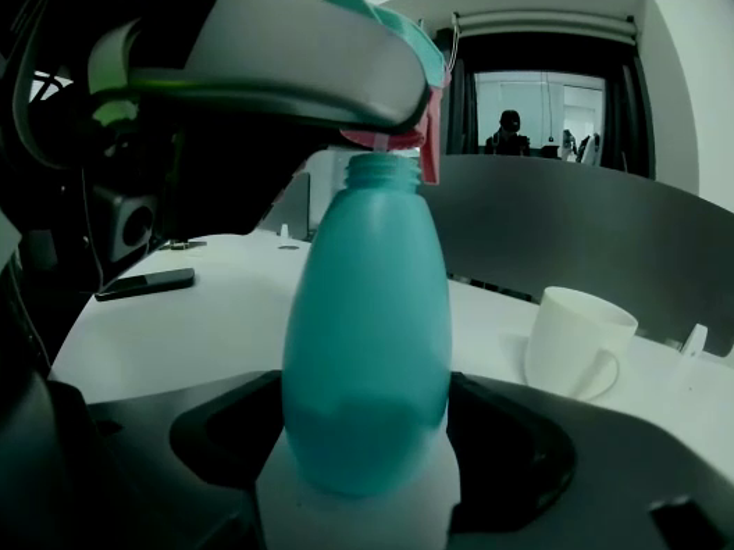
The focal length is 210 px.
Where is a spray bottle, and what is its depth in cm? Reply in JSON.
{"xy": [366, 332], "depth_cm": 6.0}
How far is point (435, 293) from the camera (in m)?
0.07
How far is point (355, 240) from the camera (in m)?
0.06
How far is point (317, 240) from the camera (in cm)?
7.1
